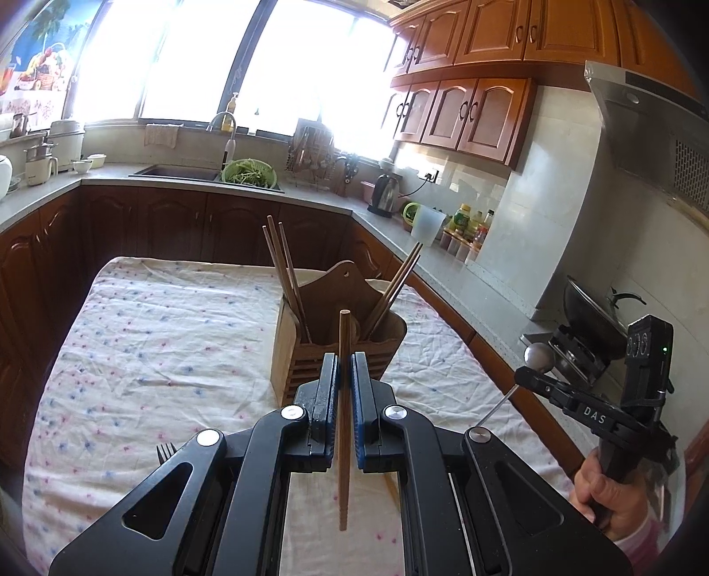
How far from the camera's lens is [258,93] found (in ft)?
4.772

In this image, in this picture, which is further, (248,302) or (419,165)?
(419,165)

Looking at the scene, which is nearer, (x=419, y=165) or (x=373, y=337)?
(x=373, y=337)

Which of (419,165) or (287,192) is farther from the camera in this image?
(419,165)

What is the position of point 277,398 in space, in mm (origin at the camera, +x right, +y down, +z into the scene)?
(-86, 145, 342)

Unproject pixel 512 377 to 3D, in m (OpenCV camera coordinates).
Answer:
(0.395, 0.199, 0.517)

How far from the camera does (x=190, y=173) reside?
1313mm

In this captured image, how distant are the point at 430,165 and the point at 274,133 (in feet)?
3.513

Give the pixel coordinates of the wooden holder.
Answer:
[332,337]

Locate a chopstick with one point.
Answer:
[344, 399]

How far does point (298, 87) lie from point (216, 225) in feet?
3.988

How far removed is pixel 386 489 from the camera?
261 millimetres

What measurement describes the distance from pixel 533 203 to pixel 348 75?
1637 millimetres

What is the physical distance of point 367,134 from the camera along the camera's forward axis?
185.4 cm

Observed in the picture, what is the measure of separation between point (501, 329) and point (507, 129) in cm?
79.1

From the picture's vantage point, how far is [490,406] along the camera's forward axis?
0.431 m

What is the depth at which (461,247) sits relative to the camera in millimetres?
1133

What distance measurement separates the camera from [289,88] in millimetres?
1511

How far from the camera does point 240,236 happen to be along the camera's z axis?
1.252m
